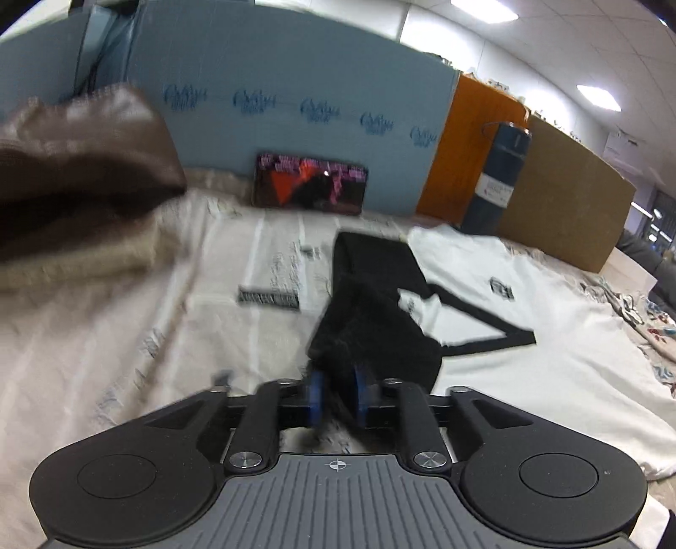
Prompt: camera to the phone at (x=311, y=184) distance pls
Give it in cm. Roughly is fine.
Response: 39 centimeters

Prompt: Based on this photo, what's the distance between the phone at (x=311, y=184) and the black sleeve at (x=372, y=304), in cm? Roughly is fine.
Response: 26 centimeters

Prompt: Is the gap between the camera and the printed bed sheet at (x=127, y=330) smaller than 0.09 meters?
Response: nope

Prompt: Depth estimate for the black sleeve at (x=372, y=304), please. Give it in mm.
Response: 188 millimeters

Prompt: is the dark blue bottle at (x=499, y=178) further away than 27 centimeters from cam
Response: yep

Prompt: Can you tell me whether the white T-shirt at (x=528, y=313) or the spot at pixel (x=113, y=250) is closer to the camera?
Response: the spot at pixel (x=113, y=250)

